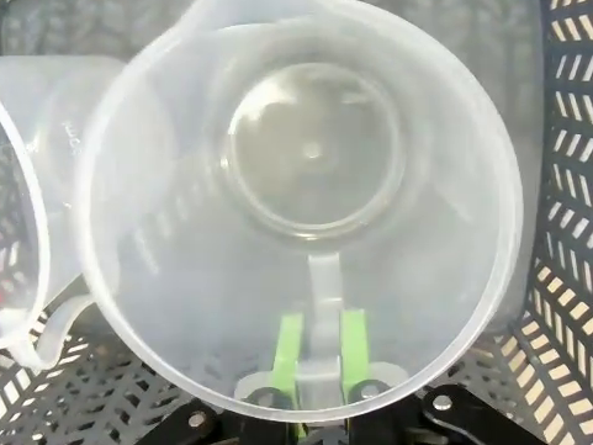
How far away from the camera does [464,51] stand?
0.602ft

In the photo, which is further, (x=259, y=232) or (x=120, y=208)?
(x=259, y=232)

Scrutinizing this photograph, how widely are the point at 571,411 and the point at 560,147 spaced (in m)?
0.117

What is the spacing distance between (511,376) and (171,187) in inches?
7.05

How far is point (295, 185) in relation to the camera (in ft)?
0.616

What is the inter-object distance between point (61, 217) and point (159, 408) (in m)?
0.119

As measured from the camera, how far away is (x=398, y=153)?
0.572 feet

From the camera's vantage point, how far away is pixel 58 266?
113 mm

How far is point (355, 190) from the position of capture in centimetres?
18.6

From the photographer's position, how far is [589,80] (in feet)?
0.481

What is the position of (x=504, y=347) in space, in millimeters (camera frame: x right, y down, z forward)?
(113, 67, 218)

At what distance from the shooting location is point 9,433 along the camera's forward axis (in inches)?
6.54

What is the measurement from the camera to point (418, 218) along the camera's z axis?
0.148 meters

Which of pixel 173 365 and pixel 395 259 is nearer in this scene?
pixel 173 365

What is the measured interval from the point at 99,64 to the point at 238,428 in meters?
0.149

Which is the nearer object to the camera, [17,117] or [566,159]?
[17,117]

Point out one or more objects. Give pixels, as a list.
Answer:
- clear measuring beaker (305, 164)

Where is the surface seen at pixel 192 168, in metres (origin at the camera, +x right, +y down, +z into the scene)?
(-0.036, -0.019, 0.151)
